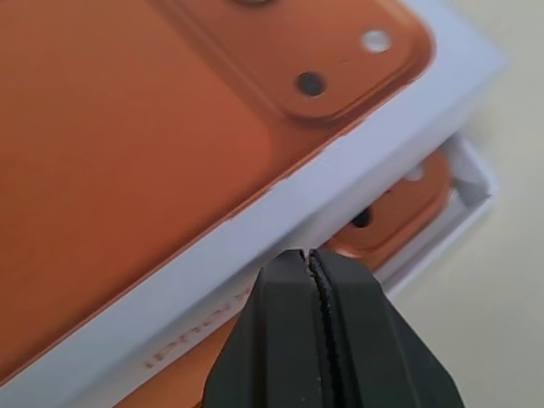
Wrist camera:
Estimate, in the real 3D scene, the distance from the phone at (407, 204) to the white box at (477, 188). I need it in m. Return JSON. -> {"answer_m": 0.041}
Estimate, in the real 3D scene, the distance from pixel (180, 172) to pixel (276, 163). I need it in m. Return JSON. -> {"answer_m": 0.020}
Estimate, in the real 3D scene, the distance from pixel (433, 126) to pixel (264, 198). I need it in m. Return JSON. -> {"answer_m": 0.045}
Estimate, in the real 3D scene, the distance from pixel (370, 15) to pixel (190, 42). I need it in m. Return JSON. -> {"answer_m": 0.043}
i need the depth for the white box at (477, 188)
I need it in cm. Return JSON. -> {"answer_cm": 16.9}
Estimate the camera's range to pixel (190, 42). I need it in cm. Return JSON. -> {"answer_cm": 11.7}
